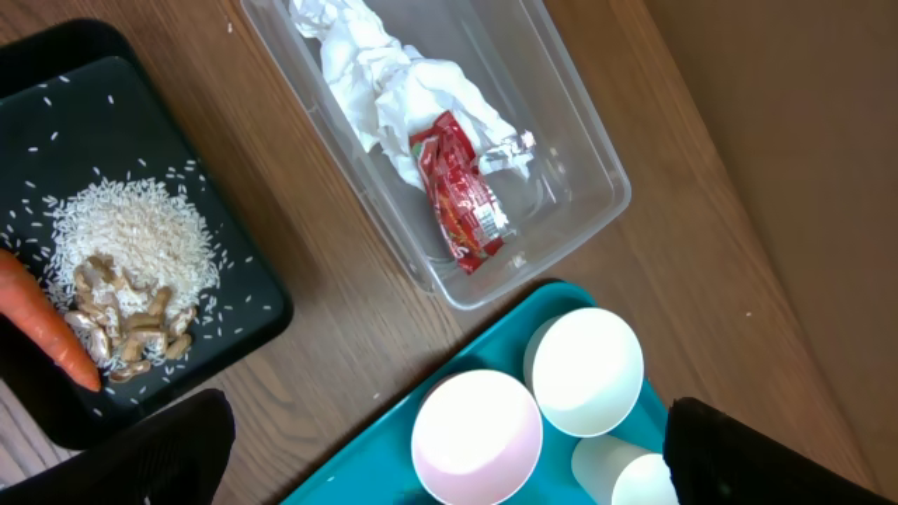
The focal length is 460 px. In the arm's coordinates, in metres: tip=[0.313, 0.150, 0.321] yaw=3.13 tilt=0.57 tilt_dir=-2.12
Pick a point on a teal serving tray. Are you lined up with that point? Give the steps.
Teal serving tray: pixel (366, 476)
Spot straight below the gripper: (333, 300)
Offset right in the picture ≈ 0.032 m
Offset up in the picture ≈ -0.160 m
Picture right, in the arm's axes = (cos(yaw), sin(yaw)) = (cos(3.13), sin(3.13)) = (-1.000, 0.012)
Picture up, in the arm's axes = (-sin(yaw), cos(yaw)) = (-0.012, -1.000)
Move = offset right · picture right + offset up · picture up = 0.032 · (-1.000, 0.012) + (-0.160) · (-0.012, -1.000) = (-0.030, 0.160) m
New position = tip + move = (0.313, 0.150) + (-0.030, 0.160) = (0.283, 0.310) m
Distance to move = √((-0.030)² + 0.160²) = 0.163 m
Lined up (within 0.02 m)? 0.163 ≥ 0.02, so no
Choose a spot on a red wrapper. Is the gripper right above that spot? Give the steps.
Red wrapper: pixel (472, 218)
Spot straight below the gripper: (333, 300)
Offset right in the picture ≈ 0.117 m
Offset up in the picture ≈ 0.075 m
Picture right, in the arm's axes = (cos(yaw), sin(yaw)) = (cos(3.13), sin(3.13)) = (-1.000, 0.012)
Picture up, in the arm's axes = (-sin(yaw), cos(yaw)) = (-0.012, -1.000)
Move = offset right · picture right + offset up · picture up = 0.117 · (-1.000, 0.012) + 0.075 · (-0.012, -1.000) = (-0.118, -0.074) m
New position = tip + move = (0.313, 0.150) + (-0.118, -0.074) = (0.195, 0.076) m
Distance to move = √((-0.118)² + (-0.074)²) = 0.139 m
Lined up (within 0.02 m)? 0.139 ≥ 0.02, so no
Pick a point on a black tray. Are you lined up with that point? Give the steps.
Black tray: pixel (119, 135)
Spot straight below the gripper: (333, 300)
Offset right in the picture ≈ -0.169 m
Offset up in the picture ≈ 0.132 m
Picture right, in the arm's axes = (cos(yaw), sin(yaw)) = (cos(3.13), sin(3.13)) = (-1.000, 0.012)
Picture up, in the arm's axes = (-sin(yaw), cos(yaw)) = (-0.012, -1.000)
Move = offset right · picture right + offset up · picture up = -0.169 · (-1.000, 0.012) + 0.132 · (-0.012, -1.000) = (0.167, -0.134) m
New position = tip + move = (0.313, 0.150) + (0.167, -0.134) = (0.480, 0.016) m
Distance to move = √(0.167² + (-0.134)²) = 0.214 m
Lined up (within 0.02 m)? 0.214 ≥ 0.02, so no
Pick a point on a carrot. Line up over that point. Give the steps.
Carrot: pixel (25, 307)
Spot straight below the gripper: (333, 300)
Offset right in the picture ≈ -0.217 m
Offset up in the picture ≈ -0.003 m
Picture right, in the arm's axes = (cos(yaw), sin(yaw)) = (cos(3.13), sin(3.13)) = (-1.000, 0.012)
Picture up, in the arm's axes = (-sin(yaw), cos(yaw)) = (-0.012, -1.000)
Move = offset right · picture right + offset up · picture up = -0.217 · (-1.000, 0.012) + (-0.003) · (-0.012, -1.000) = (0.217, 0.000) m
New position = tip + move = (0.313, 0.150) + (0.217, 0.000) = (0.530, 0.150) m
Distance to move = √(0.217² + 0.000²) = 0.217 m
Lined up before the move (within 0.02 m)? 0.217 ≥ 0.02, so no
